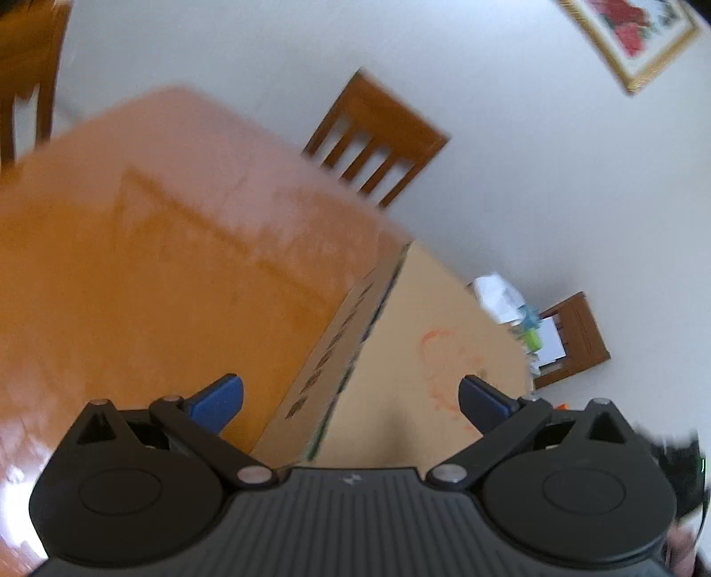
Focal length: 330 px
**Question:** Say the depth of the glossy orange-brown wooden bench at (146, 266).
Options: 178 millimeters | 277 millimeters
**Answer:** 277 millimeters

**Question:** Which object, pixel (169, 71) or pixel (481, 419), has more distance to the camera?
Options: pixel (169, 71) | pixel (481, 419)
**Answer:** pixel (169, 71)

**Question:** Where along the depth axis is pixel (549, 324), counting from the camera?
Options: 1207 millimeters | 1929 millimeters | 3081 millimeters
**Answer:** 1207 millimeters

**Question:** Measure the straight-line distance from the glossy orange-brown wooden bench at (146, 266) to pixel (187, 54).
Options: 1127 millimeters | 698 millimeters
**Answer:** 1127 millimeters

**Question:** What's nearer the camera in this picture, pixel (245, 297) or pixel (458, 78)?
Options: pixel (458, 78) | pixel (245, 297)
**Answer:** pixel (245, 297)

